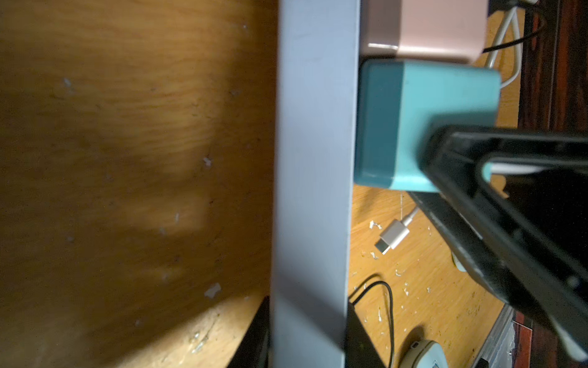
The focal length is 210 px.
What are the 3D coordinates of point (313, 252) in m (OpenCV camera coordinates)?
(0.006, 0.020, 0.067)

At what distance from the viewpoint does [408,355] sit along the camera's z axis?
20.4 cm

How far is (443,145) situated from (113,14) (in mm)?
116

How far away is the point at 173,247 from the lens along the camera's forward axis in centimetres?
9.0

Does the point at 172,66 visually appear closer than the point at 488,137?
No

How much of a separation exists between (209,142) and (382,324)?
0.198 metres

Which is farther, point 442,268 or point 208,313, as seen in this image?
point 442,268

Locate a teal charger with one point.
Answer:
(415,121)

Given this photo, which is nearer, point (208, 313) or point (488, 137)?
point (488, 137)

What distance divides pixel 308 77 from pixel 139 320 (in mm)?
107

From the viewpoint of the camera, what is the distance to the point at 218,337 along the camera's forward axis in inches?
4.07

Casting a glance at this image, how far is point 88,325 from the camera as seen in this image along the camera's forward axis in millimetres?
77

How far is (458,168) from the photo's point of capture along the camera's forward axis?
6.3 centimetres

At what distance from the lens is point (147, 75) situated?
8.1 cm

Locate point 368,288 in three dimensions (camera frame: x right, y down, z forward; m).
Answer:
(0.058, 0.076, 0.160)

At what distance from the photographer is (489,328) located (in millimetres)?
386

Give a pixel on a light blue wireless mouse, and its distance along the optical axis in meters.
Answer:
(422, 356), 0.193 meters

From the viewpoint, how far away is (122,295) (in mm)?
82

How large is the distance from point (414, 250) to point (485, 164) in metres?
0.169
